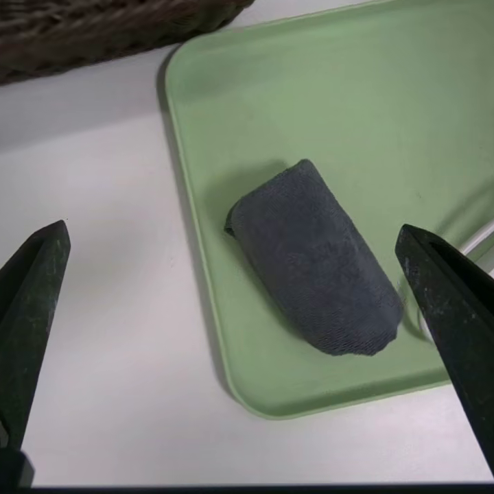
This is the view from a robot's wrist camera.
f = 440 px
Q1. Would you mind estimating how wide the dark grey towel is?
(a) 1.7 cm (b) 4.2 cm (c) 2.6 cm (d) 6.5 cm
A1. (d) 6.5 cm

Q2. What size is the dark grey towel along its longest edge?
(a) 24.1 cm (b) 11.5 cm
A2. (b) 11.5 cm

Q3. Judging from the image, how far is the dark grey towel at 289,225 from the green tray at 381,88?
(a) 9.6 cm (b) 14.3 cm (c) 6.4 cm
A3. (b) 14.3 cm

